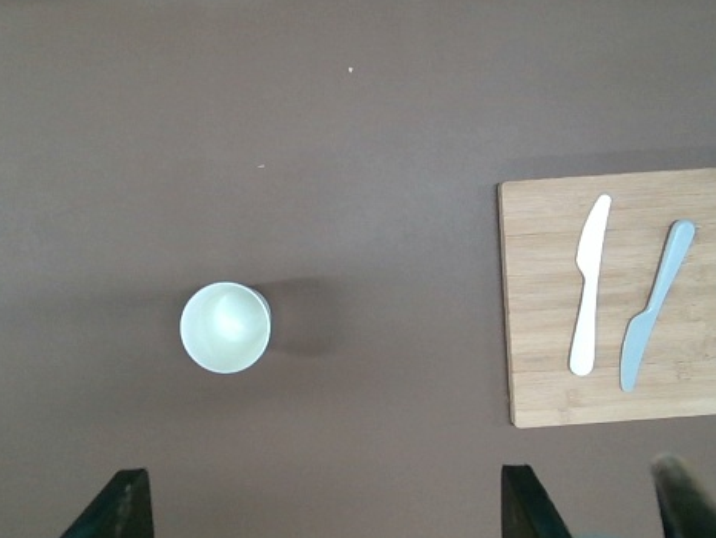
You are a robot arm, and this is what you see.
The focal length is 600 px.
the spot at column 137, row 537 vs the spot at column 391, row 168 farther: the spot at column 391, row 168
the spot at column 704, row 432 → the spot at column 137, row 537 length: 60.1 cm
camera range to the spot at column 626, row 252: 56.3 cm
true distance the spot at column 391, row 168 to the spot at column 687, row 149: 29.1 cm
